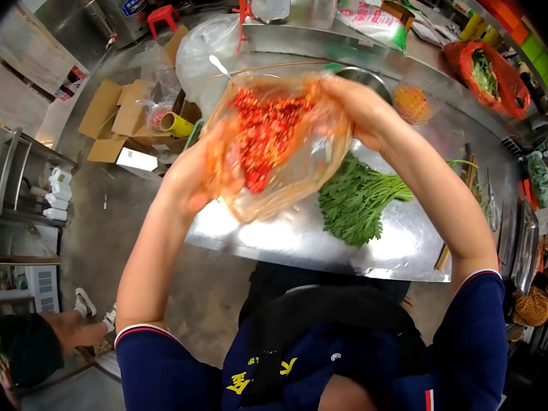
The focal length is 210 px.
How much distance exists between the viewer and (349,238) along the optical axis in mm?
396

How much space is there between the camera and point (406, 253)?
43.9 centimetres

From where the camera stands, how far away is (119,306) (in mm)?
203

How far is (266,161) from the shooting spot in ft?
0.818

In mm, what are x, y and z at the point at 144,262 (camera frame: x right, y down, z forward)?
(-151, 67, 207)

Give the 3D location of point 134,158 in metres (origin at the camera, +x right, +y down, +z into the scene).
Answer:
(-0.758, -0.259, 0.951)

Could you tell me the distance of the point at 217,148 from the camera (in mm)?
221

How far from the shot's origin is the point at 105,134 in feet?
3.221

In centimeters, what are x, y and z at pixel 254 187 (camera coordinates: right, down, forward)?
(-2.4, -2.2, 26.2)

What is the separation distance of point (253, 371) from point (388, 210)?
42.7 cm

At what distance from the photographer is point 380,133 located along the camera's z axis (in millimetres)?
194

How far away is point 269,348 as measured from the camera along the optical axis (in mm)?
192

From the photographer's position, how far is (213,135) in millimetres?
228

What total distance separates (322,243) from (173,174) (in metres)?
0.323

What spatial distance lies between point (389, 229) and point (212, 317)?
1.029 metres
